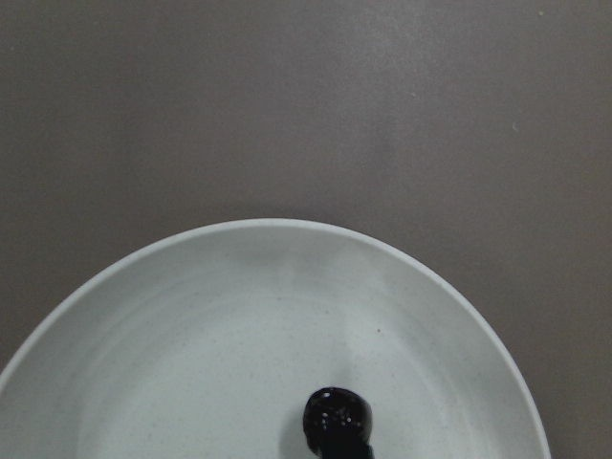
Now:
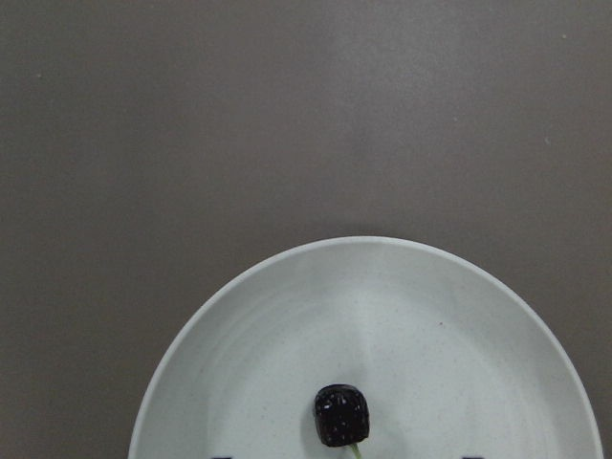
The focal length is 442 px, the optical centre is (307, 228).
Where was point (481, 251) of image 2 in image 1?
[432, 247]
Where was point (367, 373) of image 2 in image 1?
[286, 386]
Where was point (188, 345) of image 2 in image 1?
[53, 343]
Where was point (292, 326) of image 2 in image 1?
[197, 325]
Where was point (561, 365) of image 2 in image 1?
[514, 387]
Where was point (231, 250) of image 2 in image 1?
[133, 229]
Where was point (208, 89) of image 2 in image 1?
[122, 36]
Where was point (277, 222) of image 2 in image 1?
[193, 199]
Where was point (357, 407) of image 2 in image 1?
moved
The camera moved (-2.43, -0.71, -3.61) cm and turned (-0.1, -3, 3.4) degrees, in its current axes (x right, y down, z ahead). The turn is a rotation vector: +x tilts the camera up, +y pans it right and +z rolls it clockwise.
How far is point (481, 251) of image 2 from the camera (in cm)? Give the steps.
In image 1: (432, 247)
Lens distortion: small
With the camera's turn undone = (432, 247) rotated by (0.1, 3, -3.4) degrees = (458, 238)
Shift in x = 458 - 481 = -23 px
Pixels from centre = 458 - 307 = 151 px
Depth = (focal length * move right - pixels from centre * move ahead) / shift = (442 * (-2.43) - 151 * (-3.61)) / (-23) = (-1074.06 - (-545.11)) / (-23) = -528.95 / (-23) = 23.0 cm
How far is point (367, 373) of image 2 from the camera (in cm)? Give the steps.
In image 1: (286, 386)
Lens distortion: small
With the camera's turn undone = (286, 386) rotated by (0.1, 3, -3.4) degrees = (319, 385)
Shift in x = 319 - 367 = -48 px
Pixels from centre = 319 - 307 = 12 px
Depth = (focal length * move right - pixels from centre * move ahead) / shift = (442 * (-2.43) - 12 * (-3.61)) / (-48) = (-1074.06 - (-43.32)) / (-48) = -1030.74 / (-48) = 21.5 cm
